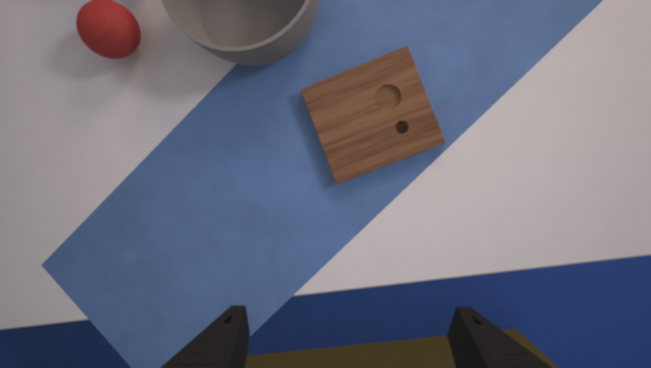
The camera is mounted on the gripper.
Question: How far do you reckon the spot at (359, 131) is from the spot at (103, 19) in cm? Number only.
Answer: 26.9

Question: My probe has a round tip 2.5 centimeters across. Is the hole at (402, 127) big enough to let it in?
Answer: No

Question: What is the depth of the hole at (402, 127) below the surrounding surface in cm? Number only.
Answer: 0.8

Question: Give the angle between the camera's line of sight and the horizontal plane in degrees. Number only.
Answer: 85

